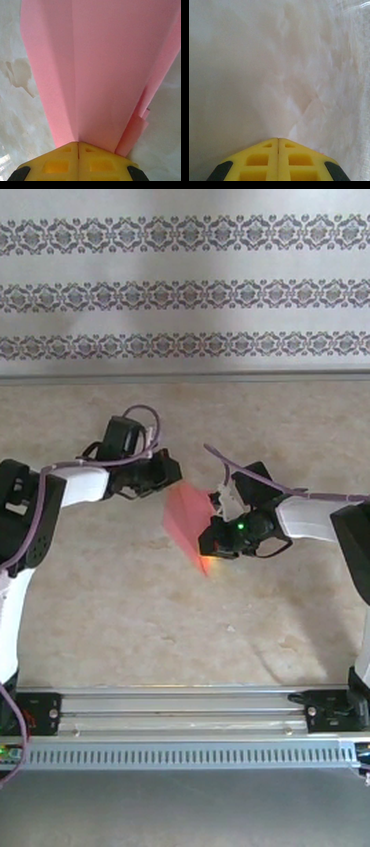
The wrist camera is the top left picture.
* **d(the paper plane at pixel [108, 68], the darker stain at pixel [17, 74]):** 8.7 centimeters
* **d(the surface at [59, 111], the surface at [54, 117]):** 1.0 centimeters
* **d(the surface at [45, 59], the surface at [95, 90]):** 4.1 centimeters
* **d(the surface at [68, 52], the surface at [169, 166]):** 6.9 centimeters
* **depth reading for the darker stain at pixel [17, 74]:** 12.2 centimeters
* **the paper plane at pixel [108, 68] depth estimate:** 6.8 centimeters
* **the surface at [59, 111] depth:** 9.6 centimeters
